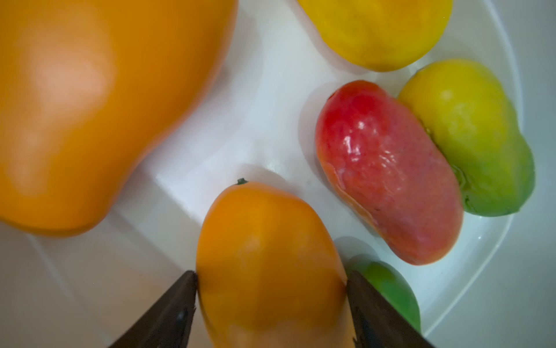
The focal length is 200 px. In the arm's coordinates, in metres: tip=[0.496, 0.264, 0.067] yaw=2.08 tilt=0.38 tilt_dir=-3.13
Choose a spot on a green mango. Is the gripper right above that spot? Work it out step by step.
Green mango: at (391, 289)
Going straight down, the gripper lands at: (273, 281)
Offset right in the picture ≈ 0.075 m
Offset up in the picture ≈ -0.019 m
Picture right, in the arm's axes = (cos(yaw), sin(yaw)) = (cos(2.08), sin(2.08)) = (-0.487, 0.873)
Picture up, in the arm's axes = (-sin(yaw), cos(yaw)) = (-0.873, -0.487)
Move = offset right * picture right + offset up * picture up = 0.075 * (-0.487, 0.873) + (-0.019) * (-0.873, -0.487) = (-0.020, 0.075) m
Goal = tip + move = (0.496, 0.264) + (-0.020, 0.075) = (0.476, 0.339) m
Distance to move = sqrt((-0.020)^2 + 0.075^2) = 0.078 m
Lined up (within 0.02 m)? 0.078 >= 0.02, so no
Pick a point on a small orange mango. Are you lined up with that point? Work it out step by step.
Small orange mango: at (264, 235)
Going straight down, the gripper lands at: (273, 281)
Offset right in the picture ≈ -0.006 m
Offset up in the picture ≈ 0.025 m
Picture right, in the arm's axes = (cos(yaw), sin(yaw)) = (cos(2.08), sin(2.08)) = (-0.487, 0.873)
Picture up, in the arm's axes = (-sin(yaw), cos(yaw)) = (-0.873, -0.487)
Move = offset right * picture right + offset up * picture up = -0.006 * (-0.487, 0.873) + 0.025 * (-0.873, -0.487) = (-0.019, -0.017) m
Goal = tip + move = (0.496, 0.264) + (-0.019, -0.017) = (0.477, 0.247) m
Distance to move = sqrt((-0.019)^2 + (-0.017)^2) = 0.025 m
Lined up (within 0.02 m)? 0.025 >= 0.02, so no
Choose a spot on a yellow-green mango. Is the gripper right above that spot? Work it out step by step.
Yellow-green mango: at (469, 135)
Going straight down, the gripper lands at: (273, 281)
Offset right in the picture ≈ 0.107 m
Offset up in the picture ≈ 0.067 m
Picture right, in the arm's axes = (cos(yaw), sin(yaw)) = (cos(2.08), sin(2.08)) = (-0.487, 0.873)
Picture up, in the arm's axes = (-sin(yaw), cos(yaw)) = (-0.873, -0.487)
Move = offset right * picture right + offset up * picture up = 0.107 * (-0.487, 0.873) + 0.067 * (-0.873, -0.487) = (-0.111, 0.061) m
Goal = tip + move = (0.496, 0.264) + (-0.111, 0.061) = (0.385, 0.325) m
Distance to move = sqrt((-0.111)^2 + 0.061^2) = 0.127 m
Lined up (within 0.02 m)? 0.127 >= 0.02, so no
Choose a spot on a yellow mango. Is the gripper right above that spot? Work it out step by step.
Yellow mango: at (375, 26)
Going straight down, the gripper lands at: (273, 281)
Offset right in the picture ≈ 0.050 m
Offset up in the picture ≈ 0.114 m
Picture right, in the arm's axes = (cos(yaw), sin(yaw)) = (cos(2.08), sin(2.08)) = (-0.487, 0.873)
Picture up, in the arm's axes = (-sin(yaw), cos(yaw)) = (-0.873, -0.487)
Move = offset right * picture right + offset up * picture up = 0.050 * (-0.487, 0.873) + 0.114 * (-0.873, -0.487) = (-0.124, -0.012) m
Goal = tip + move = (0.496, 0.264) + (-0.124, -0.012) = (0.372, 0.252) m
Distance to move = sqrt((-0.124)^2 + (-0.012)^2) = 0.125 m
Lined up (within 0.02 m)? 0.125 >= 0.02, so no
